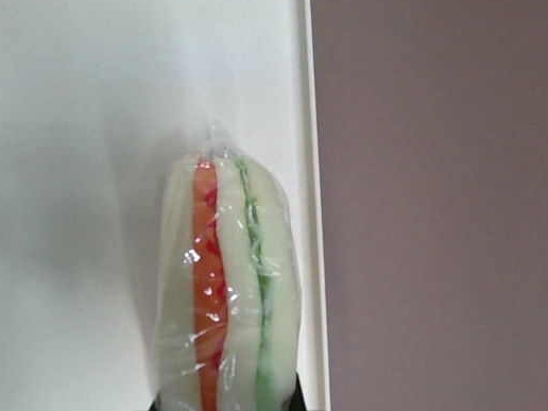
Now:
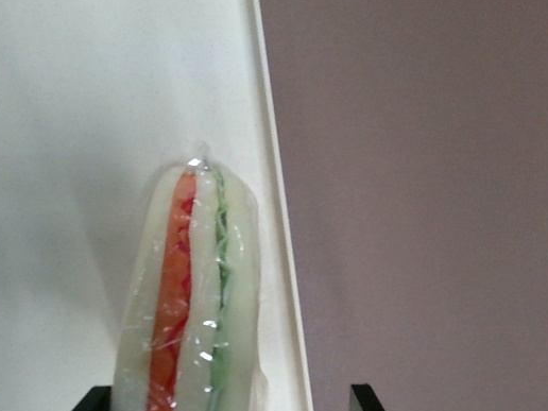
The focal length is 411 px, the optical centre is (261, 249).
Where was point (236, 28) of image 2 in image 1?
[283, 26]
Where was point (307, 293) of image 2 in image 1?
[332, 291]
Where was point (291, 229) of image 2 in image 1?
[321, 228]
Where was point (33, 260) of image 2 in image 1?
[71, 240]
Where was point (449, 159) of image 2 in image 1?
[480, 170]
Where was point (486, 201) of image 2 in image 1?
[513, 214]
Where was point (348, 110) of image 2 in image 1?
[386, 115]
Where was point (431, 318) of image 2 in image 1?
[450, 324]
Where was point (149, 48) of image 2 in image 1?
[197, 40]
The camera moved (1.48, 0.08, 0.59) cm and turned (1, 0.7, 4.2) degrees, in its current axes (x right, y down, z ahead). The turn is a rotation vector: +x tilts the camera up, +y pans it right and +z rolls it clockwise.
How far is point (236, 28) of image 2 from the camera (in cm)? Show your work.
Same point in image 1: (283, 26)
Lens distortion: small
Without the rotation = (283, 26) rotated by (-1, -0.7, -4.2) degrees = (262, 34)
Parallax in x = 262 − 236 = 26 px
Pixels from centre = 262 − 261 = 1 px
Depth = (focal length × move right − pixels from centre × move ahead) / parallax = (411 × 1.48 − 1 × 0.59) / 26 = (608.28 − 0.59) / 26 = 607.69 / 26 = 23.4 cm
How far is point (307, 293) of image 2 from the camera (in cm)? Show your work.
Same point in image 1: (332, 291)
Lens distortion: small
Without the rotation = (332, 291) rotated by (-1, -0.7, -4.2) degrees = (330, 293)
Parallax in x = 330 − 307 = 23 px
Pixels from centre = 330 − 261 = 69 px
Depth = (focal length × move right − pixels from centre × move ahead) / parallax = (411 × 1.48 − 69 × 0.59) / 23 = (608.28 − 40.71) / 23 = 567.57 / 23 = 24.7 cm
